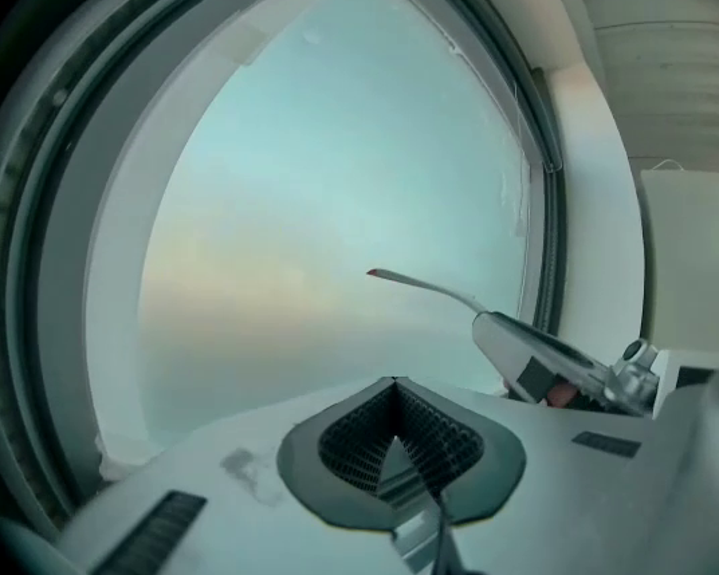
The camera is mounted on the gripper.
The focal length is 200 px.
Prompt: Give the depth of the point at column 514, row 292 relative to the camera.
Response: Approximately 451 mm

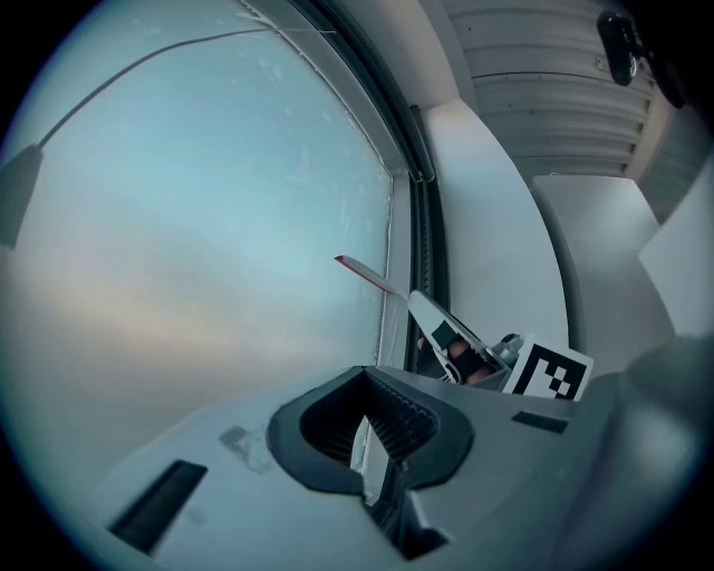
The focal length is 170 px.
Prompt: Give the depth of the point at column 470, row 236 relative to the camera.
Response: Approximately 360 mm

